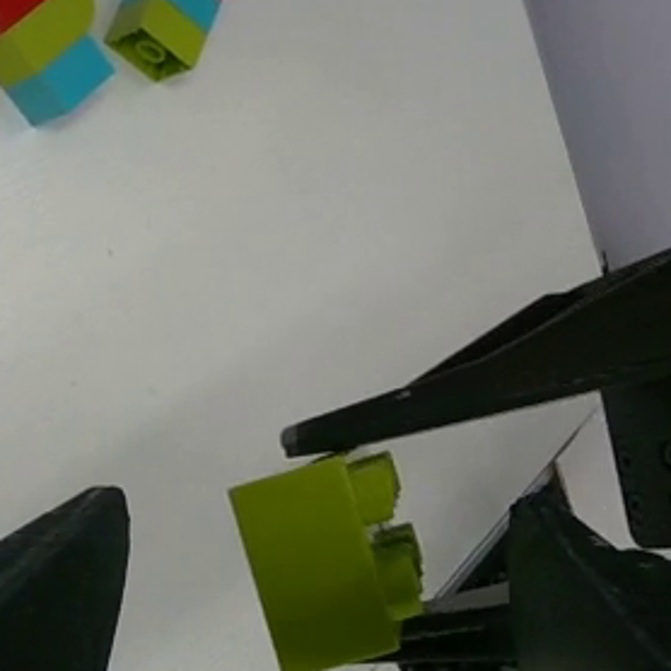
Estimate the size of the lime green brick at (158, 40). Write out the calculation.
True span ≈ 3.9 cm
Opposite edges: (122, 7), (190, 69)
Span in the image = √((190 − 122)² + (69 − 7)²) = 92 px
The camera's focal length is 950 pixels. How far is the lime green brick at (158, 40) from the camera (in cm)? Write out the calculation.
Distance from the camera = focal length × true span ÷ span in the image = 950 × 3.9 ÷ 92 = 40.3 cm
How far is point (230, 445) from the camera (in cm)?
48.2
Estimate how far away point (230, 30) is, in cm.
47.6
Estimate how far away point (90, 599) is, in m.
0.129
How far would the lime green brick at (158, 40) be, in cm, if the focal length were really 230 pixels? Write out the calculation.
Distance from the camera = focal length × true span ÷ span in the image = 230 × 3.9 ÷ 92 = 9.8 cm
